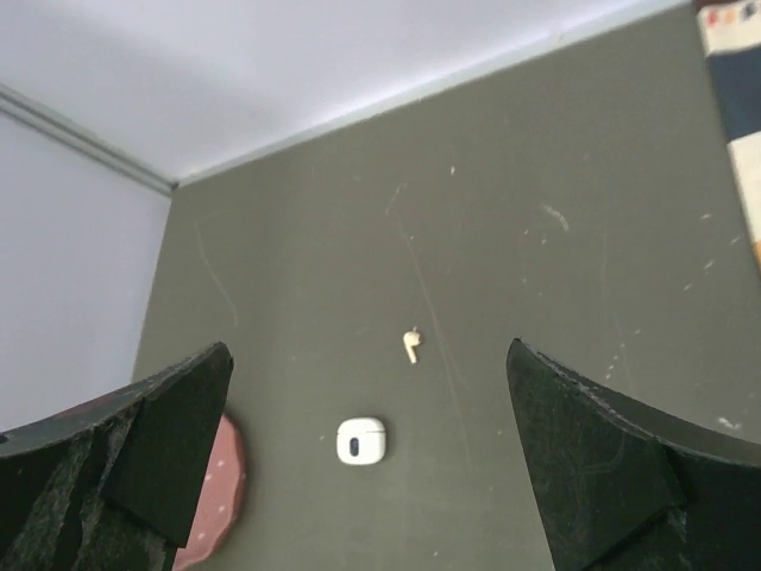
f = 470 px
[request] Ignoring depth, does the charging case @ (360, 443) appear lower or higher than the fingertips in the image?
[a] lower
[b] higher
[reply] a
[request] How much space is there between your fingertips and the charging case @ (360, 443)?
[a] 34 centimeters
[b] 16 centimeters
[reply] a
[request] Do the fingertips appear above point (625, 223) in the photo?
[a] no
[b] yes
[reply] a
